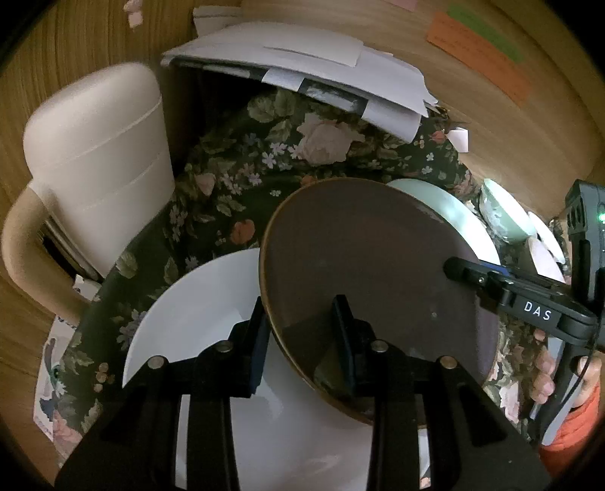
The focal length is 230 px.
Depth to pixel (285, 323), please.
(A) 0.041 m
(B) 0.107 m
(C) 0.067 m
(B)
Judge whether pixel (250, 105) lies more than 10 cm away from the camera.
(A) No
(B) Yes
(B)
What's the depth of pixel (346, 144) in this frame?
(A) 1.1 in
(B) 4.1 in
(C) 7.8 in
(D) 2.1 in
(C)
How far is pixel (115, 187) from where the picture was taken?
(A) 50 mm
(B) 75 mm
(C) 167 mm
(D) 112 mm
(B)
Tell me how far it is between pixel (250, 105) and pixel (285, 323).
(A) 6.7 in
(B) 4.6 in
(A)
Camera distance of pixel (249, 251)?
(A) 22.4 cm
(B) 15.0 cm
(B)
